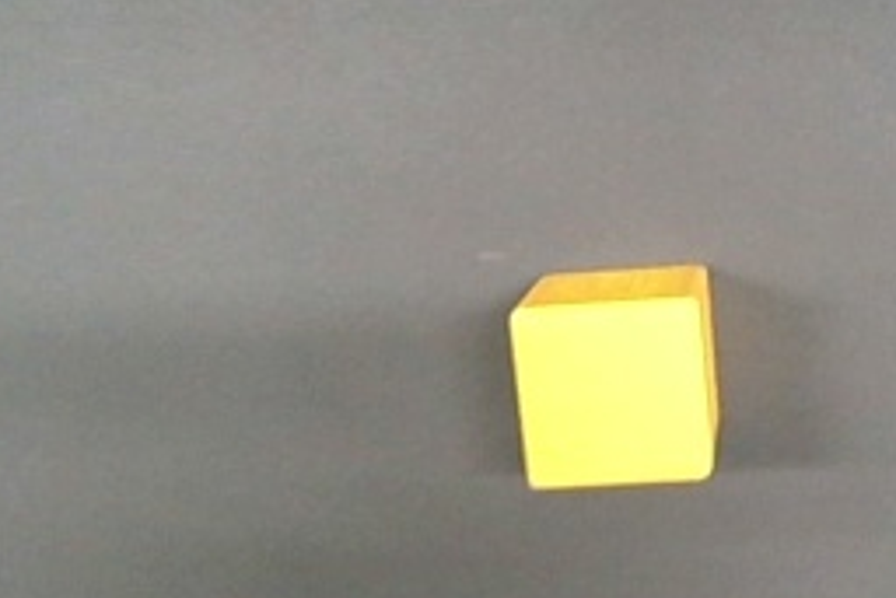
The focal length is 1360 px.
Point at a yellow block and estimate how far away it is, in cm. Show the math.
Position in the image: (610, 344)
Endpoints: (514, 384), (717, 371)
Span in pixels = √((717 − 514)² + (384 − 371)²) = 203 px
Real span ≈ 5.3 cm
Depth = focal length × real span / span in pixels = 1360 × 5.3 / 203 = 35.5 cm
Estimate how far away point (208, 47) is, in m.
0.394
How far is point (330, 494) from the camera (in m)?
0.421
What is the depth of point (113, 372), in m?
0.418
